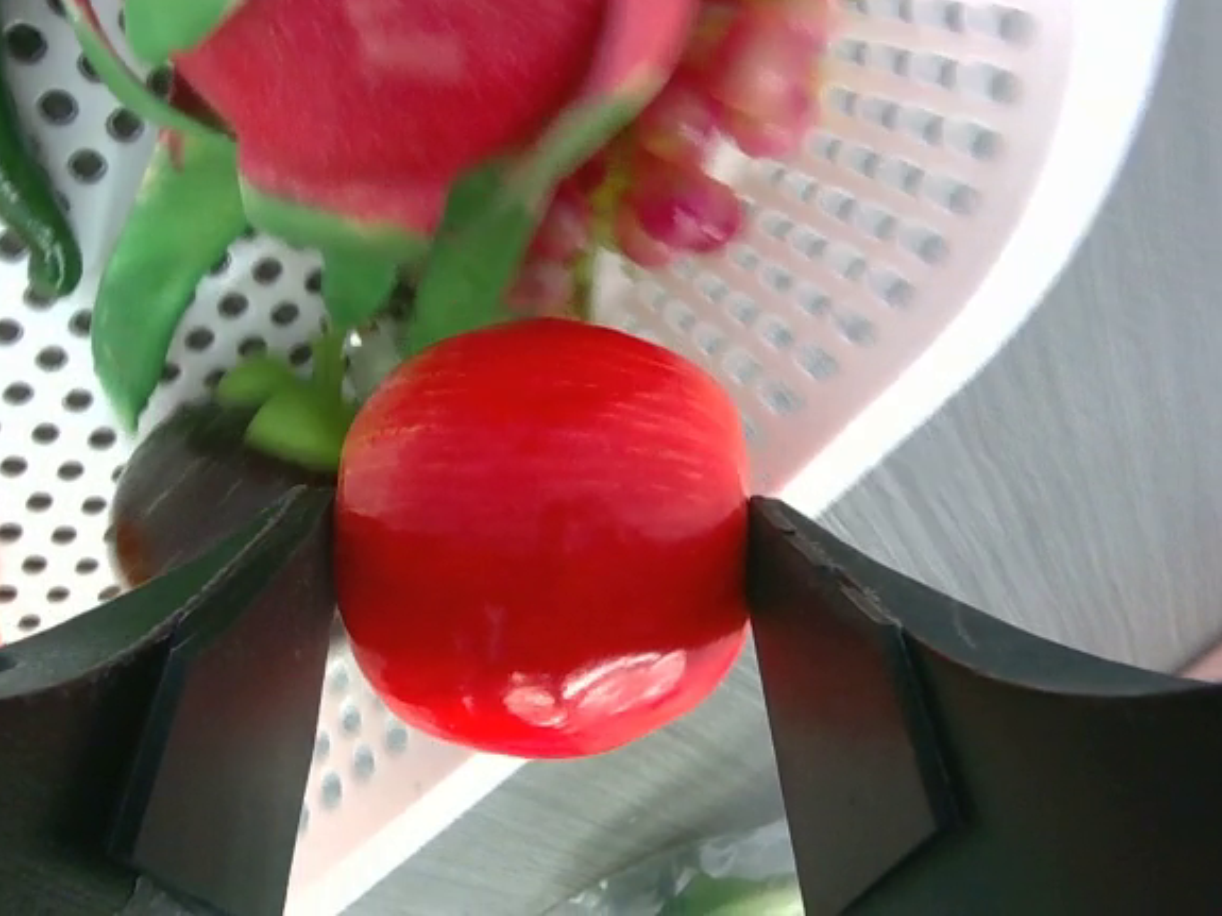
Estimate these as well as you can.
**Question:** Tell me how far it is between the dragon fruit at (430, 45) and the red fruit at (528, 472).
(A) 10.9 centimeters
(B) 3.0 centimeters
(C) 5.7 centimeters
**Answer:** C

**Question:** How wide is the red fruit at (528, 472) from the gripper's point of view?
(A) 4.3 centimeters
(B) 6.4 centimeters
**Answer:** B

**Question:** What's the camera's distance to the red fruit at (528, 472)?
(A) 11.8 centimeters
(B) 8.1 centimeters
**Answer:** A

